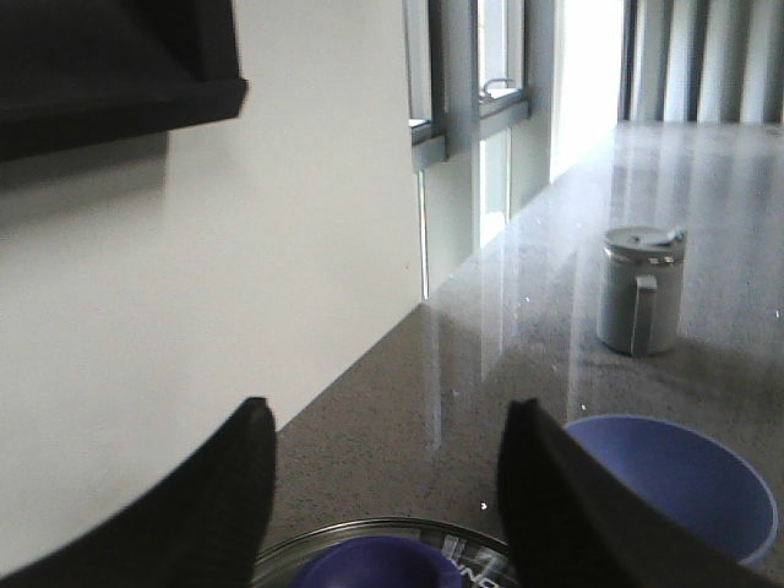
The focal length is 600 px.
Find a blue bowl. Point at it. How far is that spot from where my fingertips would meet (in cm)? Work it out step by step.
Where the fingertips would meet: at (390, 440), depth ≈ 11.6 cm
Blue bowl: at (698, 483), depth ≈ 45.8 cm
Forward = object depth − fingertip depth = 45.8 − 11.6 = 34.2 cm
Right of the fingertips ≈ 23.0 cm
Down from the fingertips ≈ 12.8 cm
Distance = √(forward² + right² + down²) = √(34.2² + 23.0² + 12.8²) = 43.2 cm
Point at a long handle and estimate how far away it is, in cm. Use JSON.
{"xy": [646, 282], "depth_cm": 63.6}
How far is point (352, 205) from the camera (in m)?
0.632
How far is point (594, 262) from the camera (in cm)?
93.3
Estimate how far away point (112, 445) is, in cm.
40.4
